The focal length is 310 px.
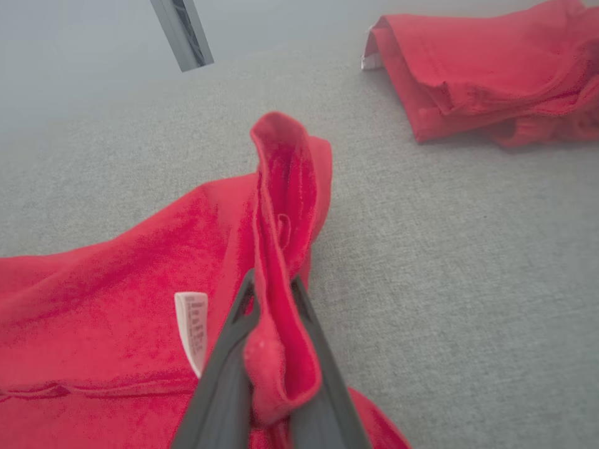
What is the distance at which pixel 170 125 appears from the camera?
25.7 centimetres

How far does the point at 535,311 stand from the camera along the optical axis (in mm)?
132

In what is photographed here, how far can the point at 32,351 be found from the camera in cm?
13.1

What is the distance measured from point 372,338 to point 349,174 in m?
0.10

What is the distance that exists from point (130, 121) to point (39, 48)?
0.51 meters

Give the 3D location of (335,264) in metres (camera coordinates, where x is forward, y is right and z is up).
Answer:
(0.153, 0.017, -0.020)

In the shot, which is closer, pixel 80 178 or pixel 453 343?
pixel 453 343

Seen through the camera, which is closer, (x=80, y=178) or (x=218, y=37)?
(x=80, y=178)

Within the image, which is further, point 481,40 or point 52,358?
point 481,40

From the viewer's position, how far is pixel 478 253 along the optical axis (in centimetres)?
15.1

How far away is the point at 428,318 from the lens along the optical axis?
13.4 cm

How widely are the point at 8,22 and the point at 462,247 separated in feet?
2.64

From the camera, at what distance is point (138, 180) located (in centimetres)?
21.0

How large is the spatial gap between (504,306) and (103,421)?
0.576 ft

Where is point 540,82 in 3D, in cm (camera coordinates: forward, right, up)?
(17.4, 12.4, 7.4)

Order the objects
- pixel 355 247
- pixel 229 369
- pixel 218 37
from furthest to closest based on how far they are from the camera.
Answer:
pixel 218 37
pixel 355 247
pixel 229 369

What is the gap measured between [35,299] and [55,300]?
1.0 cm

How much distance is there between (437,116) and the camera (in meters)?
0.19

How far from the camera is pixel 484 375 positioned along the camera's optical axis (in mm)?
119

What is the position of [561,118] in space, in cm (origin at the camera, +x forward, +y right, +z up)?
(17.2, 13.4, 5.4)

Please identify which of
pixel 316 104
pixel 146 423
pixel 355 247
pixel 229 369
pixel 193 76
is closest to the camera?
pixel 229 369

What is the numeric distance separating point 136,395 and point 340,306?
9.6 cm

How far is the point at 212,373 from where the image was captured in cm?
6.0
